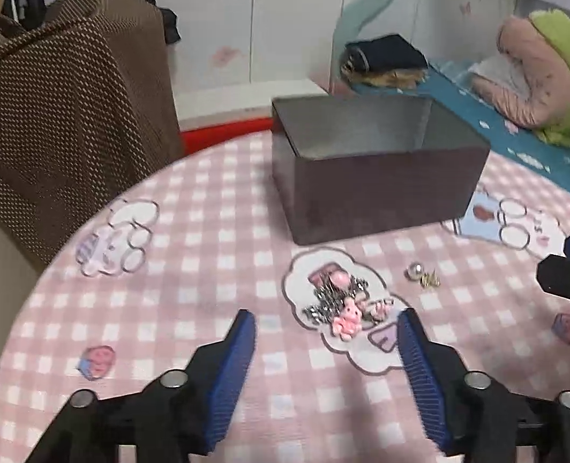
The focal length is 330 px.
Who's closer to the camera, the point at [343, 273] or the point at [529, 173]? The point at [343, 273] is in front.
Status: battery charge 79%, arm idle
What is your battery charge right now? 79%
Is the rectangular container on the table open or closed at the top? Open at the top
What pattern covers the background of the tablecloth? Pink and white checks
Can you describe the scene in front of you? I see a table with a patterned pink and white cover, and a small cluster of pink and metallic trinkets lying near the middle. A dark rectangular container sits behind them, with fabric items in the background. My gripper's two blue fingers reach in from the bottom of the view.
